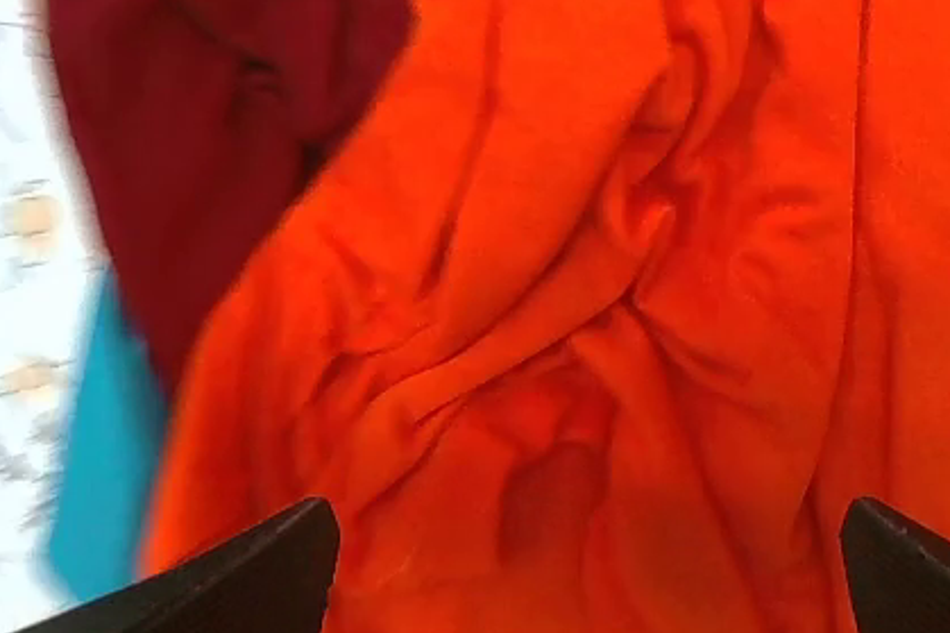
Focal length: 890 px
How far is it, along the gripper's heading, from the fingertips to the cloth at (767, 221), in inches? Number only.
2.8
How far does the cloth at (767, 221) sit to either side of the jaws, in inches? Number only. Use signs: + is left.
-1.5
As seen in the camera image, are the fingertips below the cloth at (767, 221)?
yes
